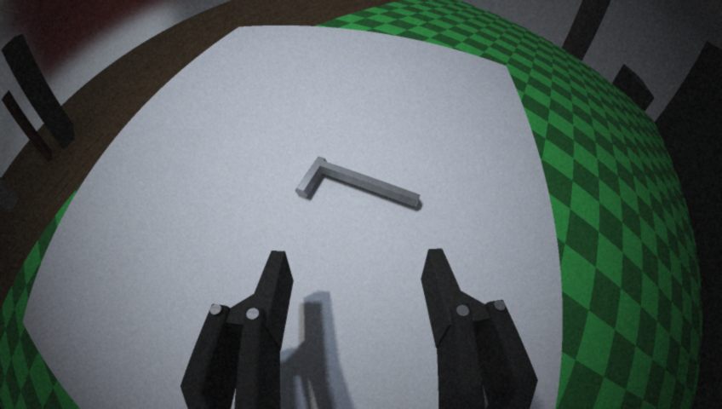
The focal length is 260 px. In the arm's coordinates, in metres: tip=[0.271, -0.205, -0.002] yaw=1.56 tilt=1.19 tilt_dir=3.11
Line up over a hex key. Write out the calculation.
Hex key: at (354, 181)
Spot straight below the gripper: (354, 285)
Gap right in the picture ≈ 0.000 m
Gap up in the picture ≈ 0.067 m
Picture right, in the arm's axes = (cos(yaw), sin(yaw)) = (cos(1.56), sin(1.56)) = (0.011, 1.000)
Picture up, in the arm's axes = (-sin(yaw), cos(yaw)) = (-1.000, 0.011)
Move = gap right * picture right + gap up * picture up = 0.000 * (0.011, 1.000) + 0.067 * (-1.000, 0.011) = (-0.067, 0.001) m
Goal = tip + move = (0.271, -0.205) + (-0.067, 0.001) = (0.204, -0.204) m
Distance to move = sqrt((-0.067)^2 + 0.001^2) = 0.067 m
Lined up already (within 0.02 m)? 0.067 >= 0.02, so no
